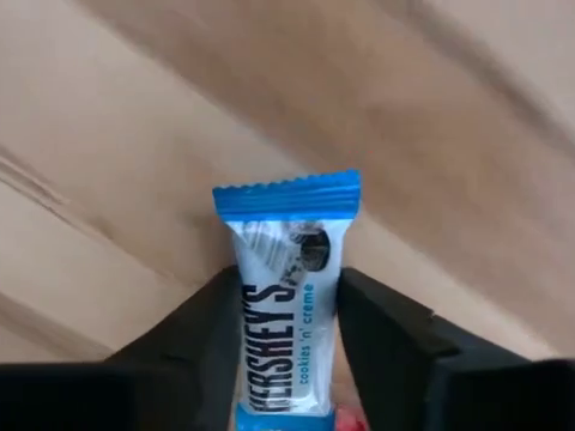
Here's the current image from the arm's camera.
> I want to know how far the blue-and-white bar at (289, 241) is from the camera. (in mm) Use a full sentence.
The blue-and-white bar at (289, 241) has a depth from the camera of 91 mm.
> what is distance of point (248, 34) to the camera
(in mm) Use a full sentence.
Point (248, 34) appears at a camera distance of 84 mm.
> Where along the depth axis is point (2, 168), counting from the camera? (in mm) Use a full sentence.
The distance between the lens and point (2, 168) is 97 mm.
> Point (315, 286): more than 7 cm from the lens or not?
yep
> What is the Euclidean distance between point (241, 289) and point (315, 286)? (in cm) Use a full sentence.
The direct distance between point (241, 289) and point (315, 286) works out to 1.9 cm.
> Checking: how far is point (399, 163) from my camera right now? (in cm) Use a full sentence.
The estimated depth of point (399, 163) from the camera is 9.8 cm.
